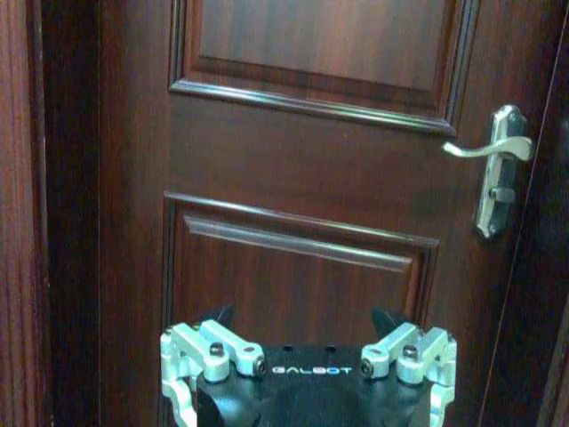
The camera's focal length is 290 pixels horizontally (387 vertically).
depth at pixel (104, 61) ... 0.47 meters
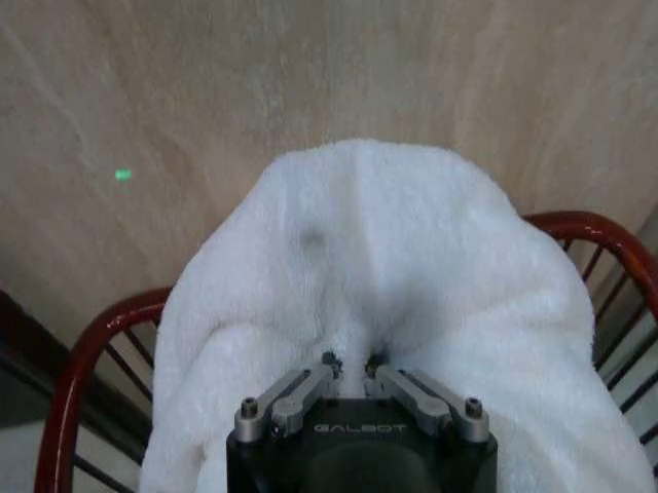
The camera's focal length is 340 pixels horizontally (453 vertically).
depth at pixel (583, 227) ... 0.26 meters
